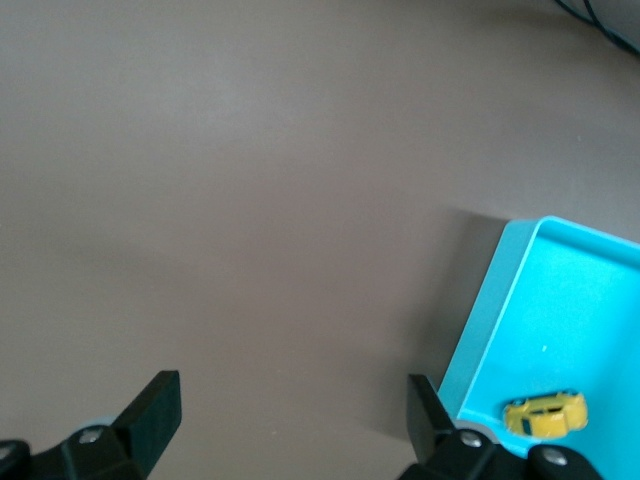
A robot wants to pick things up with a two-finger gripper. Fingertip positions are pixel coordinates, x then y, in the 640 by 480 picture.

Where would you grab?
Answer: [[540, 383], [552, 439]]

